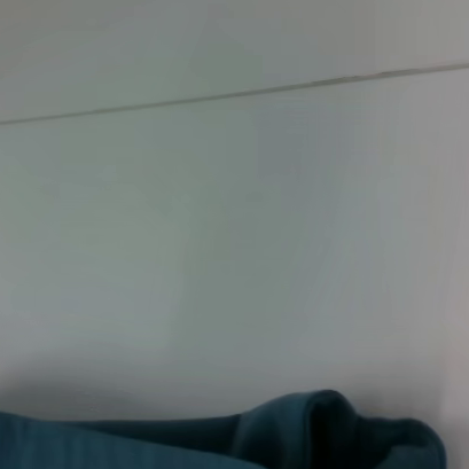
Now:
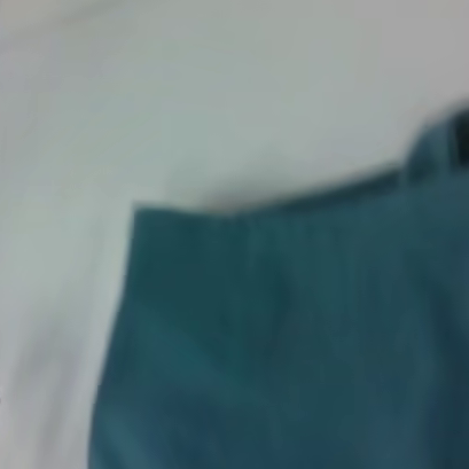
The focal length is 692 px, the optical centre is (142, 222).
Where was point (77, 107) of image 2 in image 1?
out of view
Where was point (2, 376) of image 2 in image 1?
out of view
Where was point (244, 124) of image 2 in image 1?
[87, 286]
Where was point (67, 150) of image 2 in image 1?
out of view
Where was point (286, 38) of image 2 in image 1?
[147, 197]
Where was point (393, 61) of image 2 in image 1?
[270, 248]
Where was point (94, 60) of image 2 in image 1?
out of view
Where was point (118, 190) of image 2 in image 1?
out of view
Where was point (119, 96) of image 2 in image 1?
out of view
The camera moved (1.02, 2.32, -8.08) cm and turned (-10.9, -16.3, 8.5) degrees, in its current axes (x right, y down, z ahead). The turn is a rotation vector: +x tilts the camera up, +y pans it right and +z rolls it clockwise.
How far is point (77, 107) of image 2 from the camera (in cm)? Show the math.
In image 1: out of view, so can't triangulate
Depth: about 62.2 cm
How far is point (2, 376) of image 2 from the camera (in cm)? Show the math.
In image 1: out of view, so can't triangulate
Depth: about 61.4 cm
